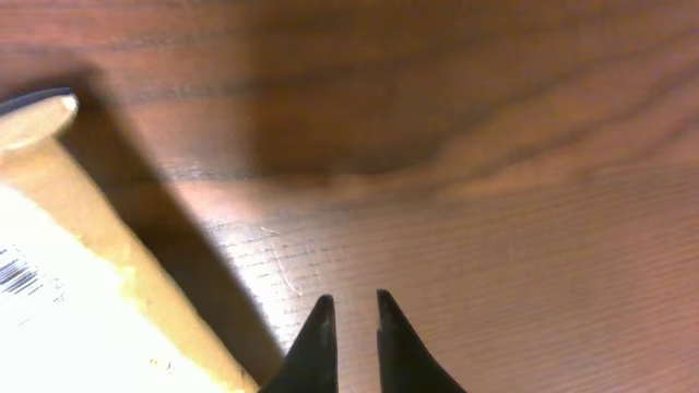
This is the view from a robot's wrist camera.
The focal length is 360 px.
(1) Estimate the distance between the camera and the barcode at (16, 277).
1) 3.1 cm 2) 11.0 cm 3) 4.8 cm 4) 7.2 cm
Solution: 2
(2) Find how much deeper point (566, 301) is than the bag at (66, 295) in this image.
1) 8.7 cm 2) 6.0 cm
Solution: 2
(3) the depth at point (362, 238)?
1) 26.3 cm 2) 14.2 cm 3) 7.7 cm
Solution: 2
(4) For this image, determine the depth of point (458, 271).
1) 7.5 cm 2) 15.5 cm
Solution: 2
(5) Give me the depth of point (201, 149).
1) 5.7 cm 2) 12.2 cm
Solution: 2
(6) Estimate depth: point (68, 217).
1) 3.3 cm 2) 5.9 cm 3) 10.6 cm 4) 19.0 cm
Solution: 3
